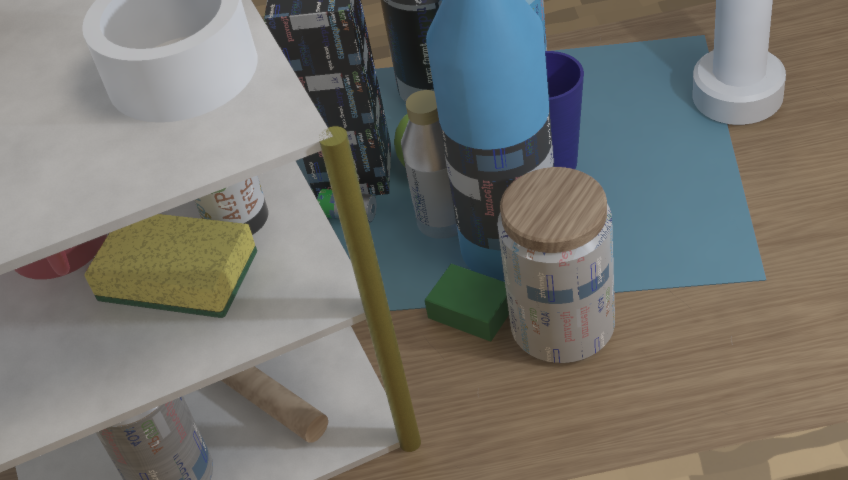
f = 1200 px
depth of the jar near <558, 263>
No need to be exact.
87 centimeters.
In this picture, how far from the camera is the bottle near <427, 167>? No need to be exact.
102 centimeters.
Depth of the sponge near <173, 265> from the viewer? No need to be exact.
83 centimeters.
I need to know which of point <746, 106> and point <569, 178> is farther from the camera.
Point <746, 106>.
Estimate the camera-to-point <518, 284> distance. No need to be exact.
91 centimeters.
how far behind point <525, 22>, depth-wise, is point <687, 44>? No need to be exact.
35 centimeters.
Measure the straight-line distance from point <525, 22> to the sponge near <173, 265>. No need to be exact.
31 centimeters.
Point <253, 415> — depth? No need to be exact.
96 centimeters.
